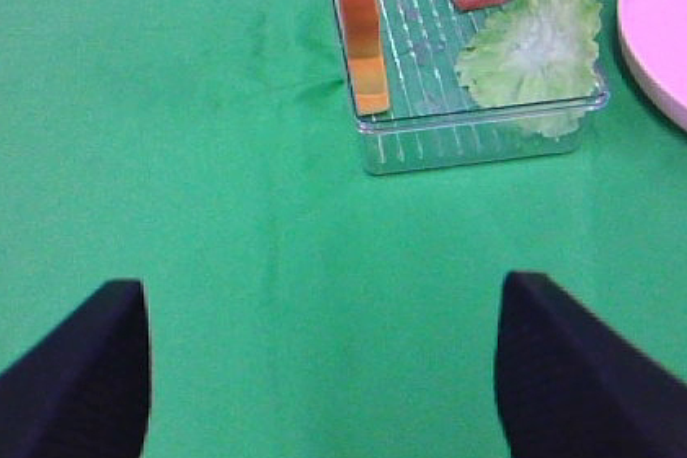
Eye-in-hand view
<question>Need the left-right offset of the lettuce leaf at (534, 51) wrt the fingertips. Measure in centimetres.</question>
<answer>Right: 13.4 cm.</answer>
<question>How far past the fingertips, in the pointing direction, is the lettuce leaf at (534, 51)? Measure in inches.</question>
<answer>14.2 in.</answer>
